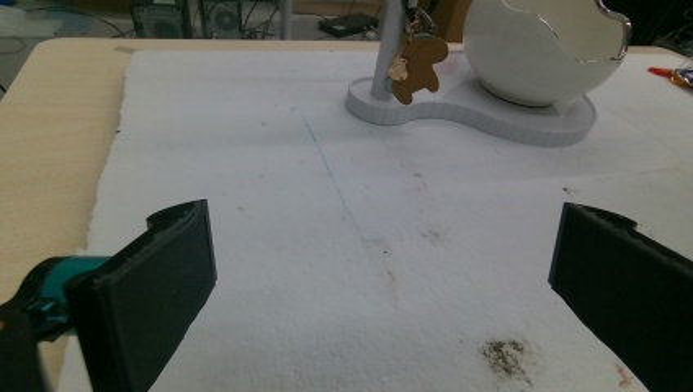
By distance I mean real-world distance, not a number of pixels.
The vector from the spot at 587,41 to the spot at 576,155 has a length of 11.9 cm.
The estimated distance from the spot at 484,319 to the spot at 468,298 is 1.3 cm.
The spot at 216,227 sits 19.5 cm from the camera.
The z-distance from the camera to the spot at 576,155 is 30.2 cm.
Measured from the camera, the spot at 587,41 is 33.1 cm away.
